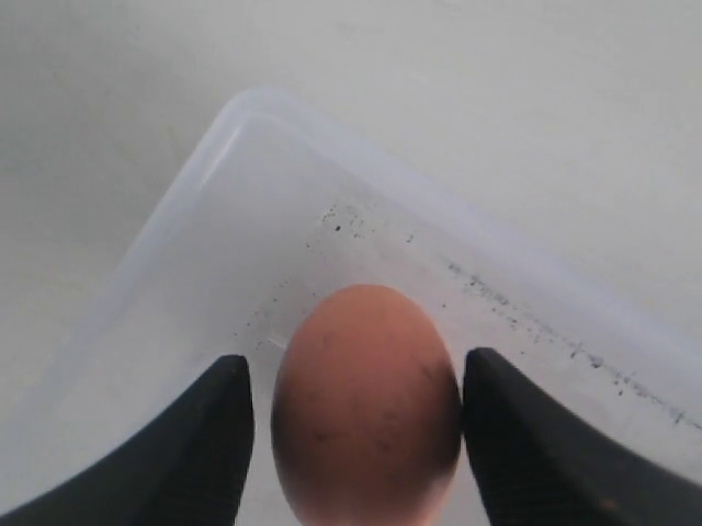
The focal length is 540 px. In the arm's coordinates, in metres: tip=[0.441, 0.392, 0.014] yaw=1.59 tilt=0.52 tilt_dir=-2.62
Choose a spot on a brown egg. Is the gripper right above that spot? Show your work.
Brown egg: pixel (366, 426)
Going straight down, the gripper lands at: (356, 393)
Error right in the image ~ 0.006 m
Error up in the image ~ -0.003 m
Image right, in the arm's axes = (cos(yaw), sin(yaw)) = (cos(1.59), sin(1.59)) = (-0.019, 1.000)
Image up, in the arm's axes = (-sin(yaw), cos(yaw)) = (-1.000, -0.019)
Move = error right * image right + error up * image up = 0.006 * (-0.019, 1.000) + (-0.003) * (-1.000, -0.019) = (0.003, 0.006) m
New position = tip + move = (0.441, 0.392) + (0.003, 0.006) = (0.444, 0.398) m
Distance to move = sqrt(0.003**2 + 0.006**2) = 0.007 m
Lined up (within 0.02 m)? 0.007 < 0.02, so yes
